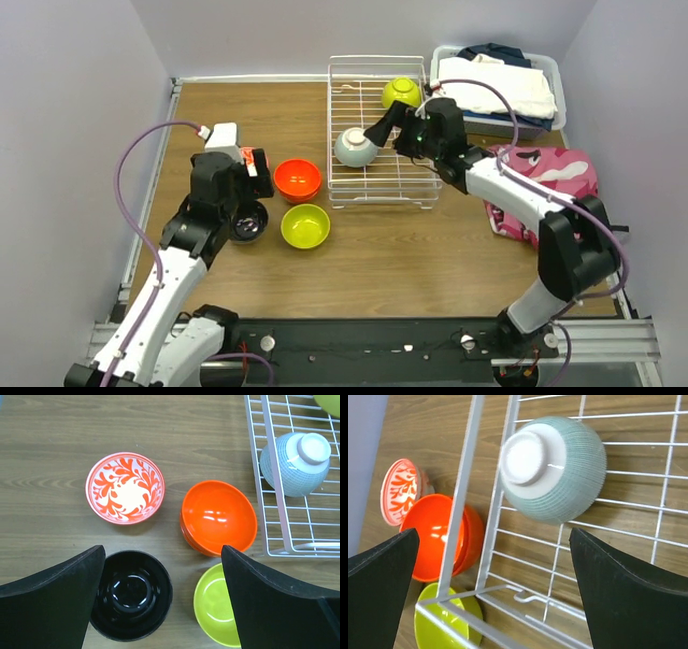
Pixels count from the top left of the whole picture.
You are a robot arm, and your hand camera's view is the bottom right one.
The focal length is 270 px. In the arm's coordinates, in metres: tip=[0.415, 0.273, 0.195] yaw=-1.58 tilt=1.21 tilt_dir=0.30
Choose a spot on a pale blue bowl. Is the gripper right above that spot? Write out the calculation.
Pale blue bowl: pixel (553, 468)
Where the gripper would land: (603, 546)
Gap right in the image ~ -0.004 m
Gap up in the image ~ 0.062 m
Image right, in the arm's axes = (cos(yaw), sin(yaw)) = (cos(-1.58), sin(-1.58)) = (-0.009, -1.000)
Image up, in the arm's axes = (-sin(yaw), cos(yaw)) = (1.000, -0.009)
Move = gap right * image right + gap up * image up = -0.004 * (-0.009, -1.000) + 0.062 * (1.000, -0.009) = (0.062, 0.003) m
New position = tip + move = (0.415, 0.273) + (0.062, 0.003) = (0.477, 0.276) m
Length of the move = sqrt(0.062**2 + 0.003**2) = 0.062 m
Lined up (within 0.02 m)? 0.062 >= 0.02, so no
